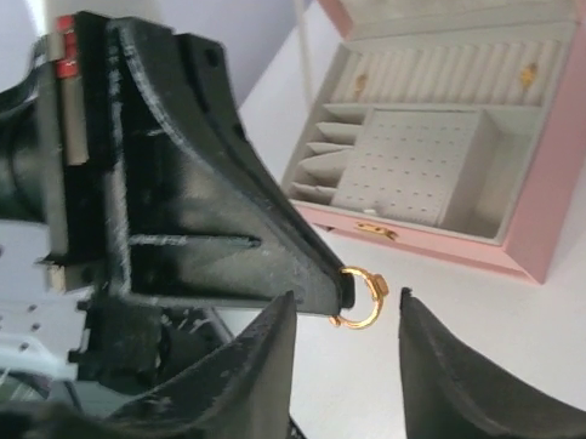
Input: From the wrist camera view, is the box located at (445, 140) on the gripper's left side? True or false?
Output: false
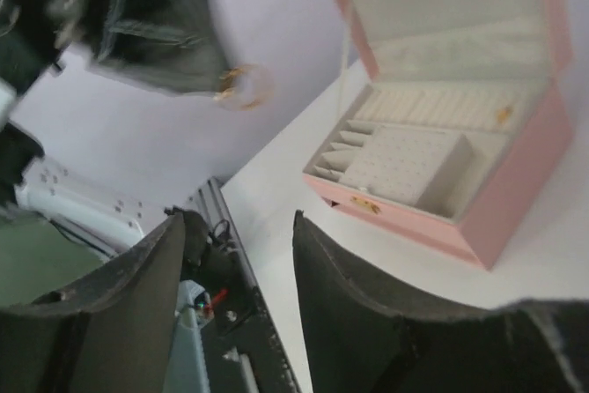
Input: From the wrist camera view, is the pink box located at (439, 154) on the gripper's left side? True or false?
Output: false
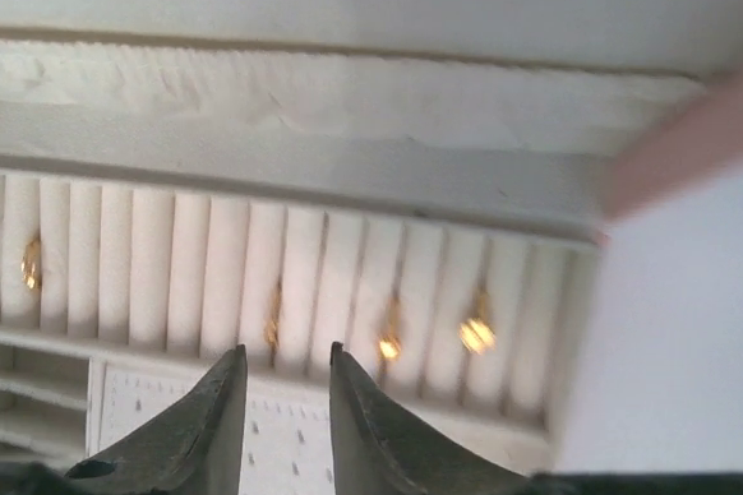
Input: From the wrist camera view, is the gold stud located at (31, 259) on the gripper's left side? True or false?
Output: true
